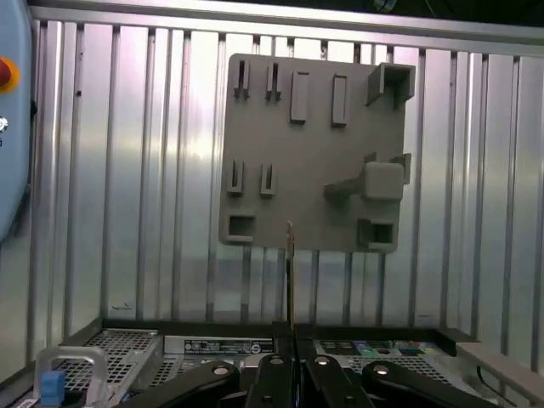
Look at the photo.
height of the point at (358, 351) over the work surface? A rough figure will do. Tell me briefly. The point at (358, 351) is 44 mm above the work surface.
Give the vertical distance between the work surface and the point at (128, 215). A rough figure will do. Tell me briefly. Measured up from the work surface, the point at (128, 215) is at 0 mm.
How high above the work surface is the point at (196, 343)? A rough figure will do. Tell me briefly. The point at (196, 343) is 16 mm above the work surface.
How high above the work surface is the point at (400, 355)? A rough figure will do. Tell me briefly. Measured up from the work surface, the point at (400, 355) is at 54 mm.
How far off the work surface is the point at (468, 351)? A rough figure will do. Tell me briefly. The point at (468, 351) is 75 mm above the work surface.
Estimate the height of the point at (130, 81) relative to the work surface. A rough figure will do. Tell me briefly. Measured up from the work surface, the point at (130, 81) is at 0 mm.
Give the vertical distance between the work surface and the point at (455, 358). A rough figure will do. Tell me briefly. The point at (455, 358) is 59 mm above the work surface.
